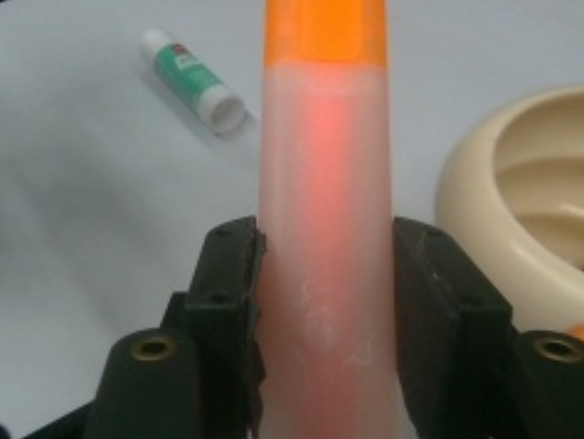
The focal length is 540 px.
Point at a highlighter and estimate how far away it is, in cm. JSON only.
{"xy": [324, 218], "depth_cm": 8.3}
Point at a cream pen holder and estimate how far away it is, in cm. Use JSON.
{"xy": [580, 159], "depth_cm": 18.6}
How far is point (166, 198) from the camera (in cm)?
29.2
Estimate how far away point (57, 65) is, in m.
0.38
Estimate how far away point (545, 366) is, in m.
0.07
